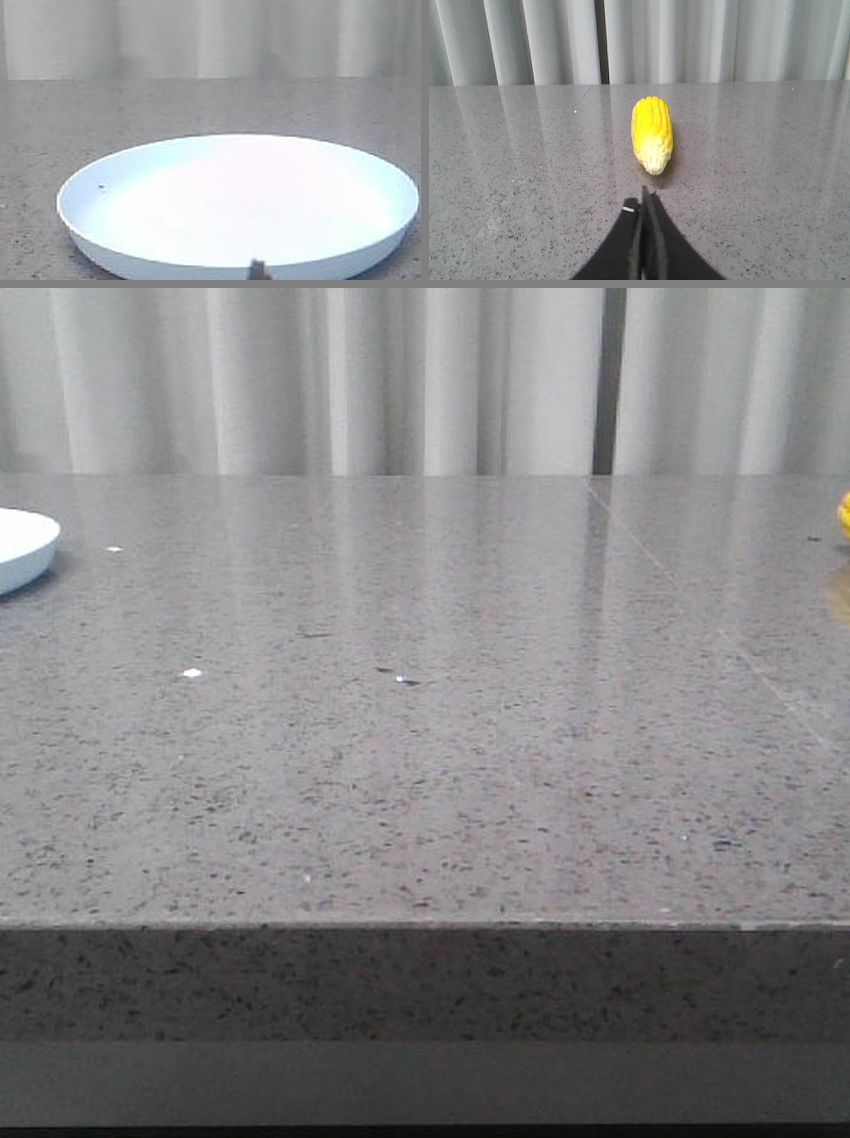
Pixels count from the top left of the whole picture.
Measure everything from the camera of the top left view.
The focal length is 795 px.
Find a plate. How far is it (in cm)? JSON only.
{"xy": [239, 207], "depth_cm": 44.4}
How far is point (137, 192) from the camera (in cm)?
45.8
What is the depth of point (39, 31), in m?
0.737
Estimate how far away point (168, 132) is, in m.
0.587
